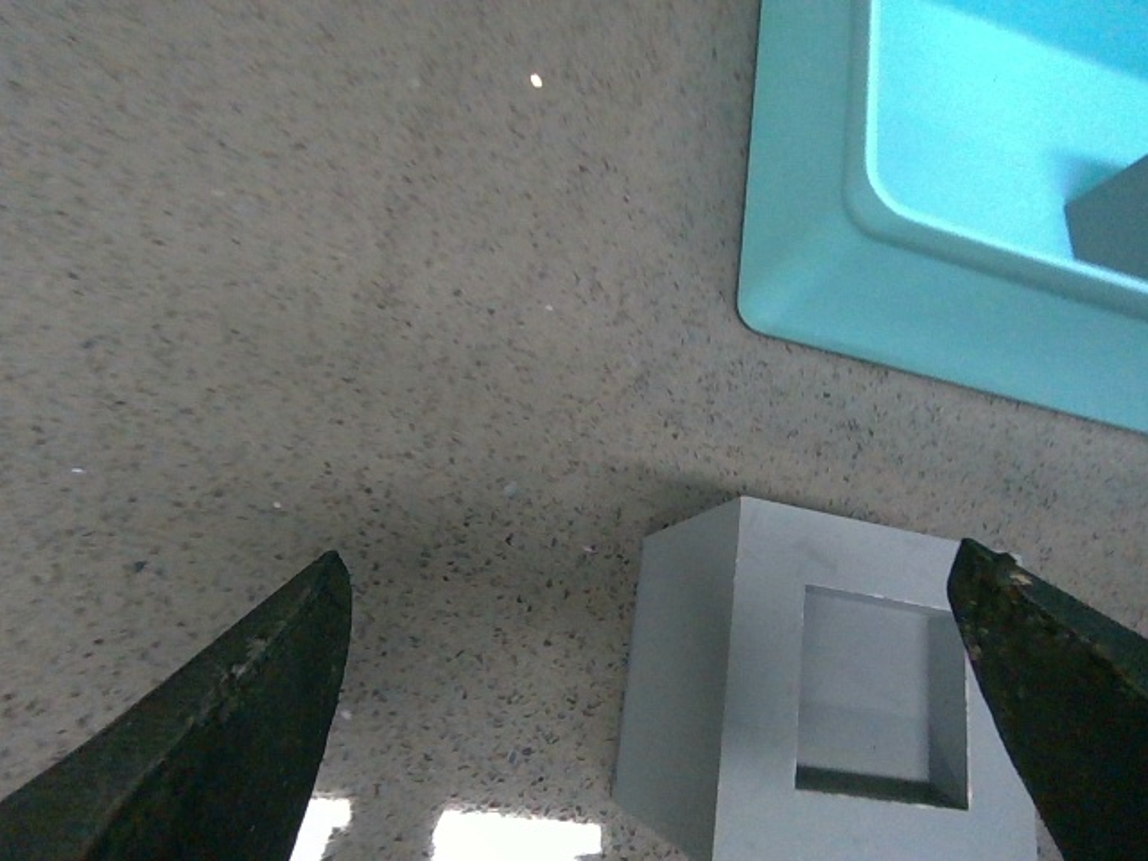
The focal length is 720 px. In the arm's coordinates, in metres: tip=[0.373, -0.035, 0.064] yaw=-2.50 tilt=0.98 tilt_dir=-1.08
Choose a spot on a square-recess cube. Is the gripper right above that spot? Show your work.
Square-recess cube: pixel (843, 709)
Going straight down, the gripper lands at: (488, 688)
Error right in the image ≈ 0.088 m
Error up in the image ≈ -0.009 m
Image right, in the arm's axes = (cos(yaw), sin(yaw)) = (cos(-2.50), sin(-2.50)) = (-0.801, -0.598)
Image up, in the arm's axes = (-sin(yaw), cos(yaw)) = (0.598, -0.801)
Move = error right · image right + error up · image up = 0.088 · (-0.801, -0.598) + (-0.009) · (0.598, -0.801) = (-0.076, -0.045) m
Goal = tip + move = (0.373, -0.035) + (-0.076, -0.045) = (0.297, -0.080) m
Length of the move = √((-0.076)² + (-0.045)²) = 0.088 m
Lined up (within 0.02 m)? 0.088 ≥ 0.02, so no
